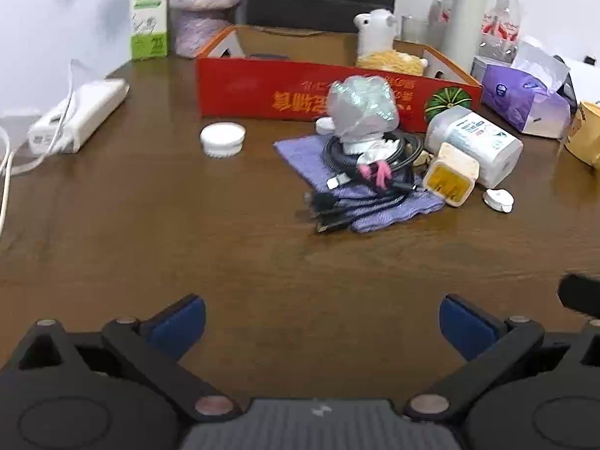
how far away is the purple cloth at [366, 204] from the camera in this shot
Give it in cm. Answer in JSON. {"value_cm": 27.0}
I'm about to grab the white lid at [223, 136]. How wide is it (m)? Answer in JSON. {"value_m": 0.041}
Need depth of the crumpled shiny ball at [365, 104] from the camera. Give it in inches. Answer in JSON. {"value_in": 11.7}
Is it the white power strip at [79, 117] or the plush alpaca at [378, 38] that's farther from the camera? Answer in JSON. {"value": "plush alpaca"}
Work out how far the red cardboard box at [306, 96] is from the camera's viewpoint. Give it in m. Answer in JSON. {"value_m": 0.383}
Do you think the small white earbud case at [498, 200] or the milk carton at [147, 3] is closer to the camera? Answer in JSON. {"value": "small white earbud case"}
